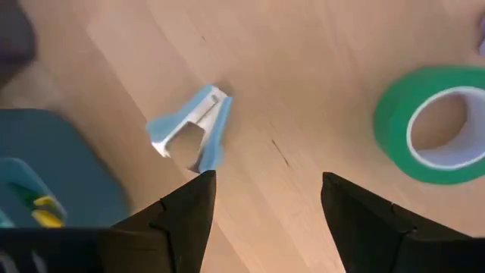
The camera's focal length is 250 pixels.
(1) Moving the green tape roll toward the light-blue staple remover: is that a move to the left or to the right in this view?
Solution: left
(2) Should the gripper move down or up in the image to stay away from the light-blue staple remover?
Solution: down
